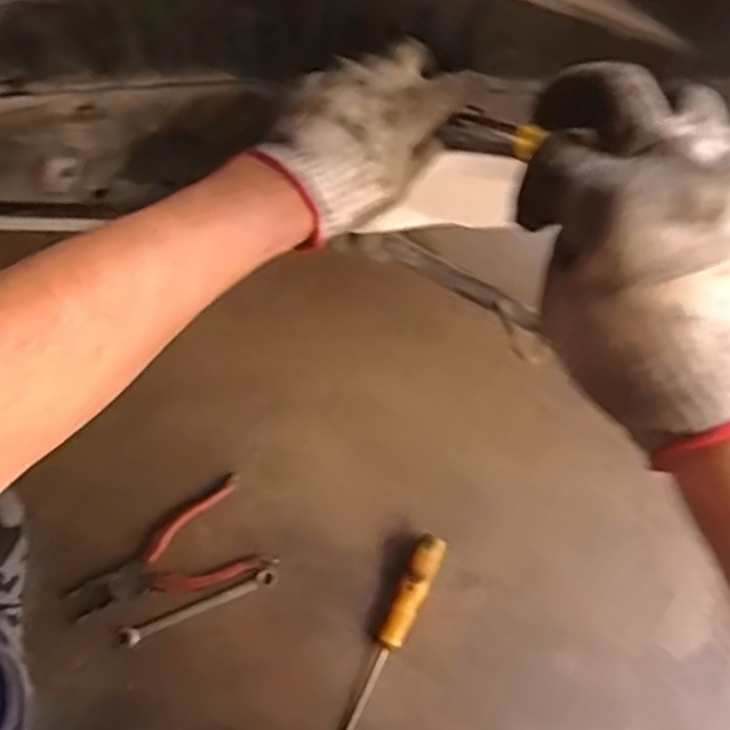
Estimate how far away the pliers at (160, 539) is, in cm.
74.9
